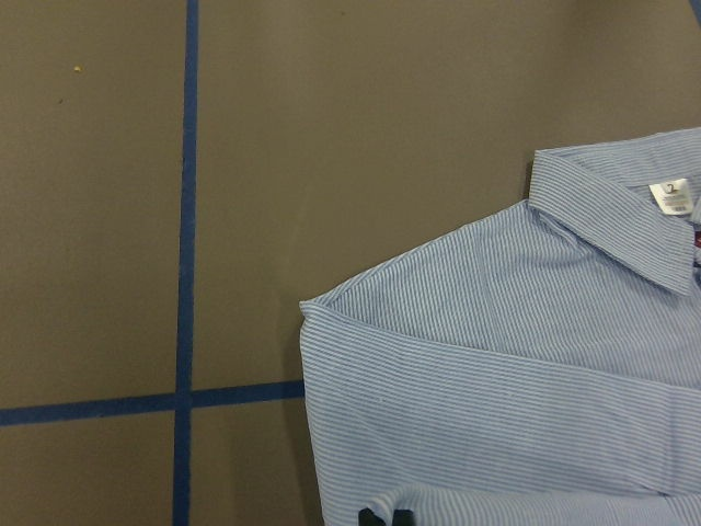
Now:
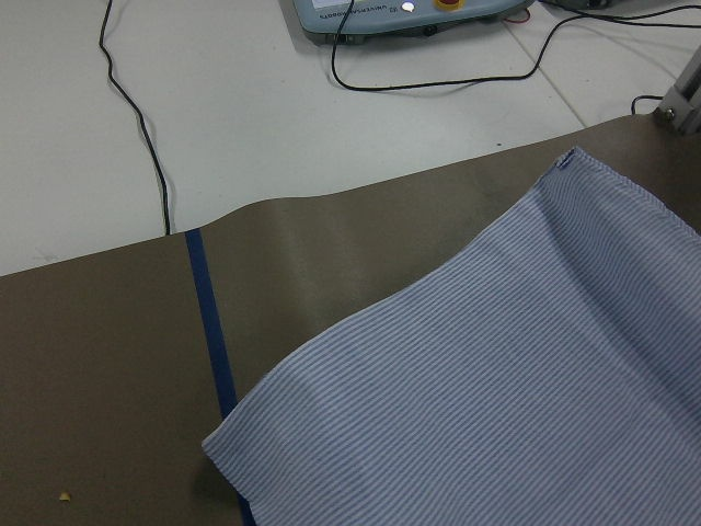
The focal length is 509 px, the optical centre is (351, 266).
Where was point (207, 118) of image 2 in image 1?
out of view
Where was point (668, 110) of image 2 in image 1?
out of view
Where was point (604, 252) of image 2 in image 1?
out of view
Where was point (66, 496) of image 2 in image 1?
[78, 68]
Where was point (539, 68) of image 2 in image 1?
out of view
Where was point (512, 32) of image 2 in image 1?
out of view
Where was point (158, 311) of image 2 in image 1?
out of view
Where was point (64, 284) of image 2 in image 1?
out of view
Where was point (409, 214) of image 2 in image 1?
out of view
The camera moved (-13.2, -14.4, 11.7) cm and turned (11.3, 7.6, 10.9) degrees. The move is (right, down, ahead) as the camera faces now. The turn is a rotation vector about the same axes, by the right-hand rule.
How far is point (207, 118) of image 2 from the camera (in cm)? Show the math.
In image 1: out of view, so can't triangulate
Depth by eye: about 54.5 cm
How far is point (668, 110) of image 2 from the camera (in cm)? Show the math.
In image 1: out of view, so can't triangulate
Depth by eye: about 38.5 cm
